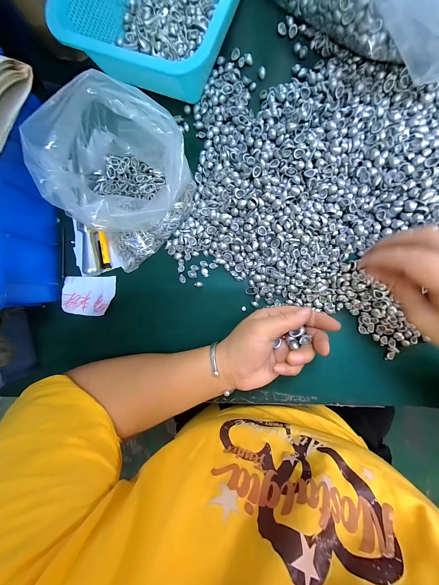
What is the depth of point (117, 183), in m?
0.197
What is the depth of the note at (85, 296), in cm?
29.4
